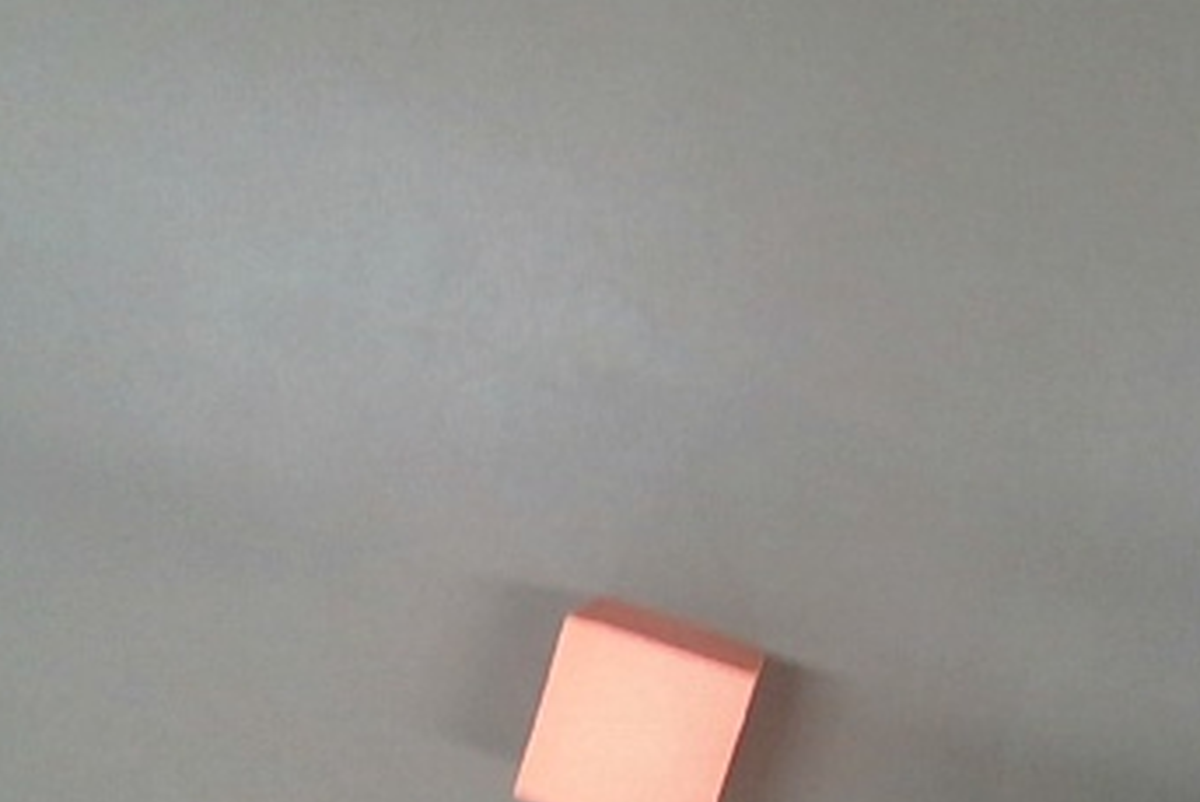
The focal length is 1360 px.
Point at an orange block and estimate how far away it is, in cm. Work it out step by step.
Location: (645, 702)
Opposite edges: (542, 692), (728, 754)
Span in pixels = sqrt((728 - 542)^2 + (754 - 692)^2) = 196 px
Actual span: about 6.1 cm
Depth = focal length * actual span / span in pixels = 1360 * 6.1 / 196 = 42.3 cm
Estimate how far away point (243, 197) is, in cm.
49.2
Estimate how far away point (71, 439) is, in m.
0.51
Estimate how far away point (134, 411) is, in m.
0.50
